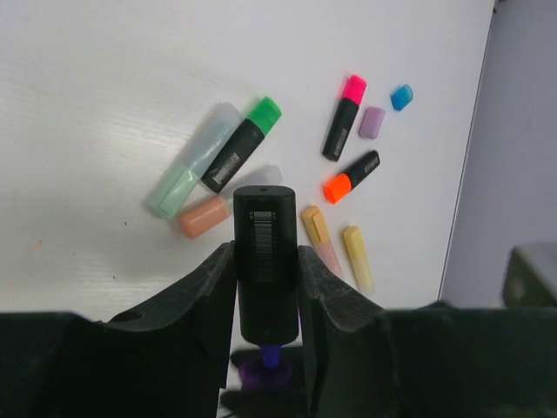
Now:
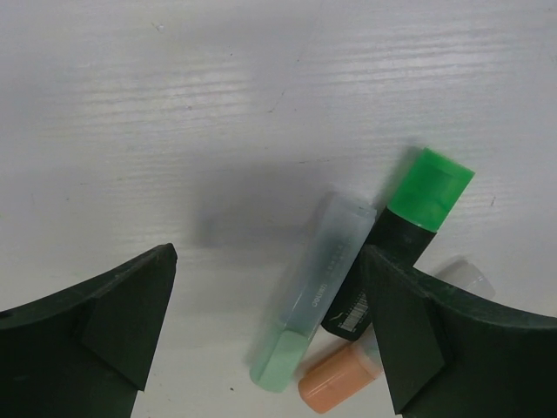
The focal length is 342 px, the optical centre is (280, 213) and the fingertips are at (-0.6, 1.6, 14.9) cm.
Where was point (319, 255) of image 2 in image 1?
[213, 130]
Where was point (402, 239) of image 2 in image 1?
[252, 133]
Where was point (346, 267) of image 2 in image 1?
[226, 140]
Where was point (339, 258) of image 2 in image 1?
[223, 133]
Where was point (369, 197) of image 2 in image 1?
[239, 110]
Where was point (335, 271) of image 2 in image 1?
[220, 139]
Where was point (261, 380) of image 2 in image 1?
[162, 203]
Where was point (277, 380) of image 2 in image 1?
[171, 207]
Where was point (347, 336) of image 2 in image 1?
[215, 188]
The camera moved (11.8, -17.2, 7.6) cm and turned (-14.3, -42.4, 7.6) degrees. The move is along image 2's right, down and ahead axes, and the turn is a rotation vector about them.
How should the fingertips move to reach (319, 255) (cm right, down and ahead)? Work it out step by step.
In image 1: (213, 130)
Lens distortion: small
Without the rotation = (213, 130) rotated by (14.3, 42.4, -7.6) degrees = (475, 0)
Parallax in y = 0 − 255 = -255 px
Pixels from centre = 0 − 213 = -213 px
Depth = (focal length × move down − pixels from centre × move ahead) / parallax = (342 × (-17.2) − (-213) × 7.6) / (-255) = (-5882.4 − (-1618.8)) / (-255) = -4263.6 / (-255) = 16.7 cm
Right of the camera = (x − centre x) × depth / focal length = (319 − 280) × 16.7 / 342 = 1.9 cm
Down from the camera = (y − centre y) × depth / focal length = (255 − 213) × 16.7 / 342 = 2.1 cm
From the fingertips = (right, down, depth) − fingertips = (1.9, 2.1, 16.7) − (-0.6, 1.6, 14.9) = (2.5, 0.5, 1.8) cm
Would closing now pinch that exact spot? maybe
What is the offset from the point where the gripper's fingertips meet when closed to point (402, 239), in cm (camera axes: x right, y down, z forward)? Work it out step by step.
In image 1: (252, 133)
Lens distortion: small
Without the rotation = (252, 133) rotated by (14.3, 42.4, -7.6) degrees = (535, -20)
Parallax in y = -20 − 239 = -259 px
Pixels from centre = -20 − 213 = -233 px
Depth = (focal length × move down − pixels from centre × move ahead) / parallax = (342 × (-17.2) − (-233) × 7.6) / (-259) = (-5882.4 − (-1770.8)) / (-259) = -4111.6 / (-259) = 15.9 cm
Right of the camera = (x − centre x) × depth / focal length = (402 − 280) × 15.9 / 342 = 5.7 cm
Down from the camera = (y − centre y) × depth / focal length = (239 − 213) × 15.9 / 342 = 1.2 cm
From the fingertips = (right, down, depth) − fingertips = (5.7, 1.2, 15.9) − (-0.6, 1.6, 14.9) = (6.3, -0.4, 1.0) cm
Would closing now pinch that exact spot? no
